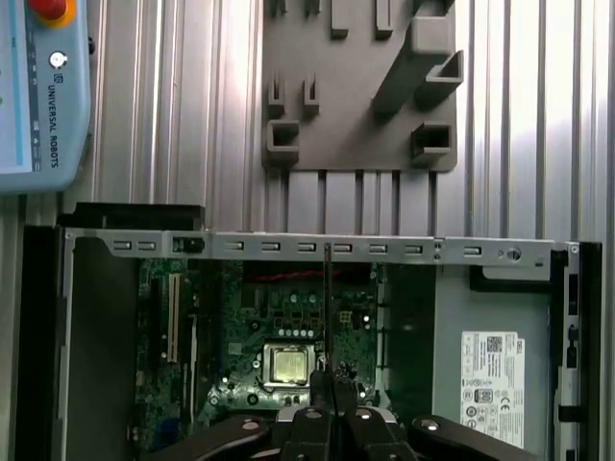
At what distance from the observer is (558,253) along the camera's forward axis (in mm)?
239

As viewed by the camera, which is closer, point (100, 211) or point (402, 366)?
point (100, 211)

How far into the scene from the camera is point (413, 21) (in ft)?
0.869

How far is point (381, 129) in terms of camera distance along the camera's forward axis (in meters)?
0.402

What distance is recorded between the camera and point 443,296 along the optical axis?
249mm

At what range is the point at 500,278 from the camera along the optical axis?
0.239 metres

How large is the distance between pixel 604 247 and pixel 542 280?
0.803 ft

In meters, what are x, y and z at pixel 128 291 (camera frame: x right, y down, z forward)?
(-0.171, 0.054, 0.365)

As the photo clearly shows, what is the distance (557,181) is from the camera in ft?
1.346

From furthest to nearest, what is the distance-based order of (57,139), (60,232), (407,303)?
(57,139) > (407,303) > (60,232)

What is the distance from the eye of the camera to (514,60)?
0.412 meters

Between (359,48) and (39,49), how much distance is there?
315mm

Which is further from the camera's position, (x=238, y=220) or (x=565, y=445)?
(x=238, y=220)

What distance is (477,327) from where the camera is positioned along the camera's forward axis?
0.249m

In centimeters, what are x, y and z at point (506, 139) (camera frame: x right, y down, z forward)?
(21.8, -10.4, 41.0)

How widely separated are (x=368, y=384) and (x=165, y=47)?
414 millimetres

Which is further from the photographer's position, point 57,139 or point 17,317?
point 17,317

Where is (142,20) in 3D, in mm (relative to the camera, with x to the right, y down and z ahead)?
(-175, -231, 404)

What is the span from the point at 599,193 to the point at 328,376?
1.357 feet

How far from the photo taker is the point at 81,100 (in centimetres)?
35.8

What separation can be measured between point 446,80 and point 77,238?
341 mm

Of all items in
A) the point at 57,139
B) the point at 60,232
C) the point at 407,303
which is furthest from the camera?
the point at 57,139

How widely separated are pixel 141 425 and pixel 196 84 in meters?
0.356
